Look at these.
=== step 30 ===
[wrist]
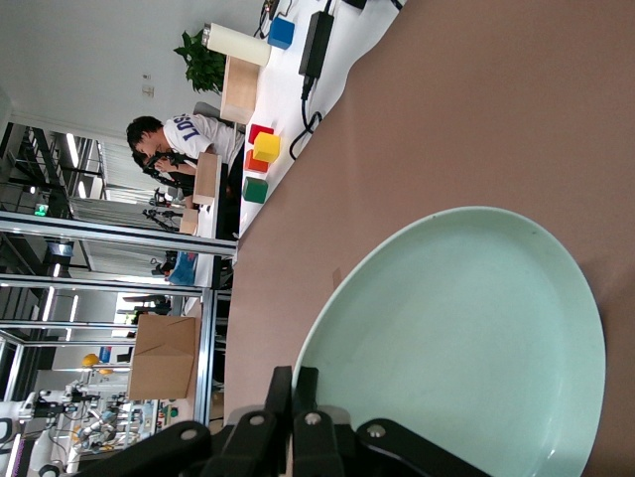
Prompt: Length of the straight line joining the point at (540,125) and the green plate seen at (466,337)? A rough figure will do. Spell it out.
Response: One hundred sixty-eight millimetres

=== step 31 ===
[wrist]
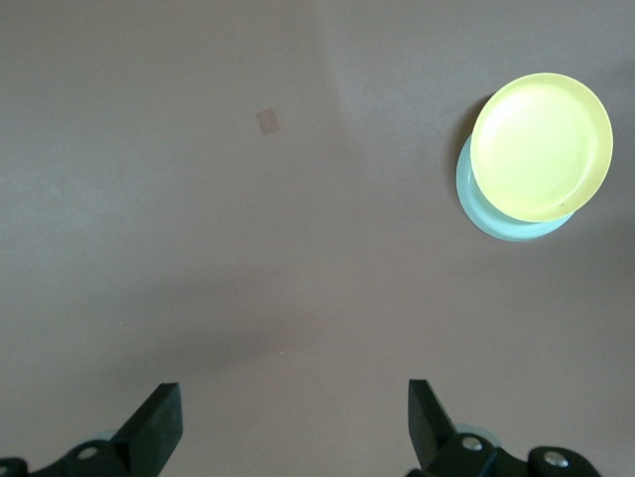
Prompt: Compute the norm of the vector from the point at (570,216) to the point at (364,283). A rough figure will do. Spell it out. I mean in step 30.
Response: One hundred fifty-six millimetres

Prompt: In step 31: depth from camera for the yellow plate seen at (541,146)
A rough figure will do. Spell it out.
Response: Four hundred seventy-one millimetres

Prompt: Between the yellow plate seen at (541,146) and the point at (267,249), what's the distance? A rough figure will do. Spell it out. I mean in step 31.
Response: Three hundred seventy-one millimetres

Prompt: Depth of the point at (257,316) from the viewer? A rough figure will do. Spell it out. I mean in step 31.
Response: Five hundred thirty-five millimetres

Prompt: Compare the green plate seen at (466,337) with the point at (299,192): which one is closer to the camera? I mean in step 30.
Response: The green plate seen at (466,337)

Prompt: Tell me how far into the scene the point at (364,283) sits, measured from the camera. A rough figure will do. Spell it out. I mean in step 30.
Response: One hundred fifty-six millimetres

